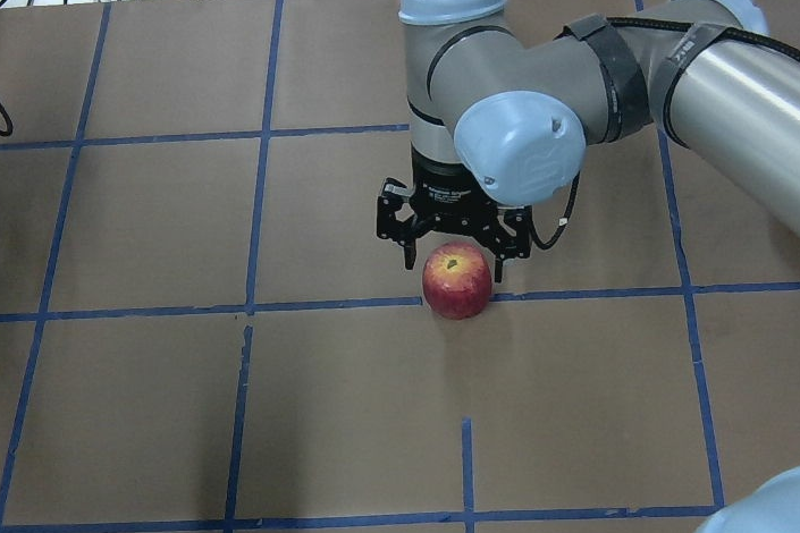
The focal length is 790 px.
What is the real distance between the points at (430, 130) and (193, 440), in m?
0.429
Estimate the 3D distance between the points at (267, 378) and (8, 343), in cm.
30.5
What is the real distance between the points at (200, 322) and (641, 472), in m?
0.508
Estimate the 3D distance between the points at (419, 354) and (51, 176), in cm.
52.6
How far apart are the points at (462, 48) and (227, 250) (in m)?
0.485
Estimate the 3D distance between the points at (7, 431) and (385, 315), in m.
0.423
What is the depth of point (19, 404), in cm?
86.3
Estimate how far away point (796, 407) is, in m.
0.813
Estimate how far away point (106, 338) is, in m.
0.893
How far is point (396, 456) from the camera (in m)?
0.812
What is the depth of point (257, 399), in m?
0.850
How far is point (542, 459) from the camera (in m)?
0.803
